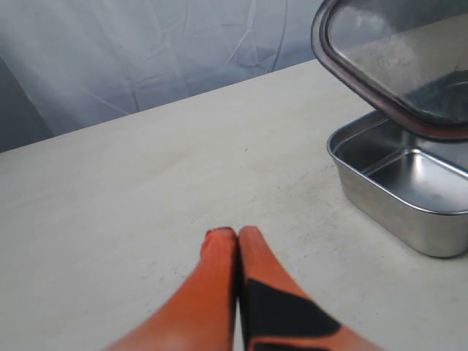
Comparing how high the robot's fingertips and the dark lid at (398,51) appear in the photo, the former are lower.
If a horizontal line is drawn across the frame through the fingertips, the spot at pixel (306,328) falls below it.
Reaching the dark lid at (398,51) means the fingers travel 12.2 cm to the right, 5.2 cm up and 18.2 cm forward.
